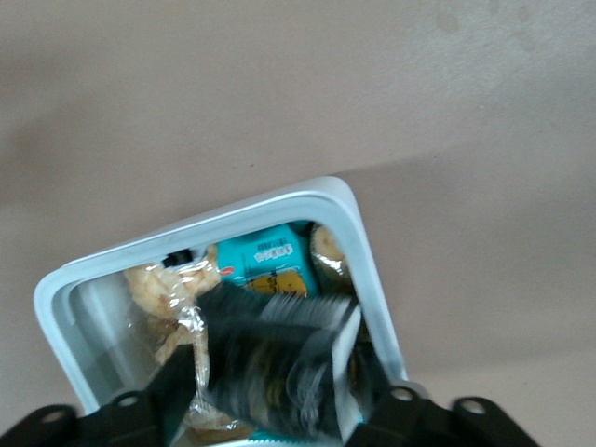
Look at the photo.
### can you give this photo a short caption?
a robot gripper reaches over a white bin of packaged snacks on a plain beige surface.

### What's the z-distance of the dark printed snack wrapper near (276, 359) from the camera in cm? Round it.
14

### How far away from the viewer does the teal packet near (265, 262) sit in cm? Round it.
16

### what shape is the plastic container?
rectangular with rounded corners

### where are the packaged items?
inside the white bin

